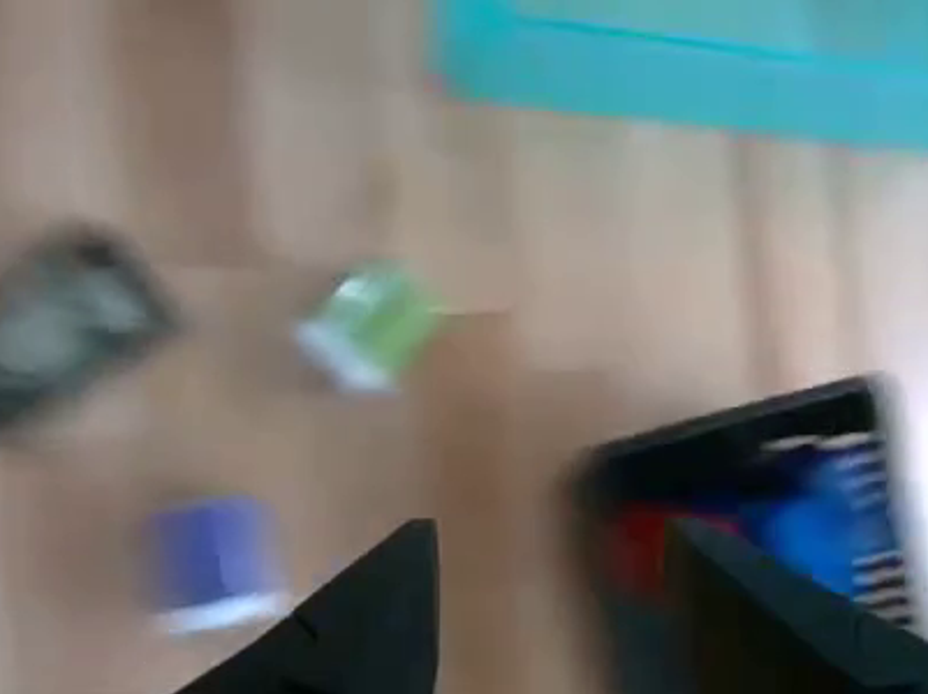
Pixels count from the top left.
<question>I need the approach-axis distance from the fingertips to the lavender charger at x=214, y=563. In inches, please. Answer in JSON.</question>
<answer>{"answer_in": 3.2}</answer>
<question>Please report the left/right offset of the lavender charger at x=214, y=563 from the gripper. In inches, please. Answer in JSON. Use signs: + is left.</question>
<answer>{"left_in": 3.4}</answer>
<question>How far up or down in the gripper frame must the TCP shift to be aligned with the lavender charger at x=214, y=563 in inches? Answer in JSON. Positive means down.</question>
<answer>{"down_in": 2.1}</answer>
